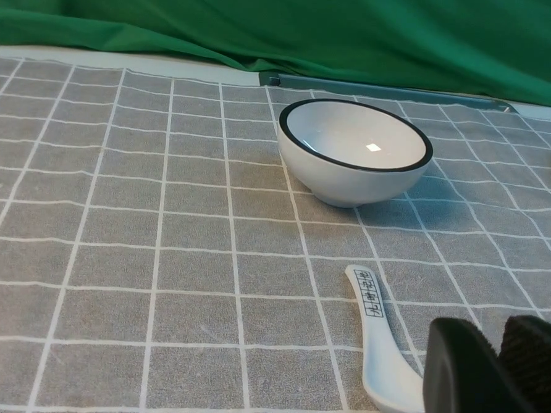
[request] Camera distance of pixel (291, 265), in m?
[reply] 0.357 m
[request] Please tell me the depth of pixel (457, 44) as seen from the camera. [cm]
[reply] 64.2 cm
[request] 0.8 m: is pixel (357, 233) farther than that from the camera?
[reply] no
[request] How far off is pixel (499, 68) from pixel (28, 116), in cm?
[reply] 51.4 cm
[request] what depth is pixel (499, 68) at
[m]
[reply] 0.662 m
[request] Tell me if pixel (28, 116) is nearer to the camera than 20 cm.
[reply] no
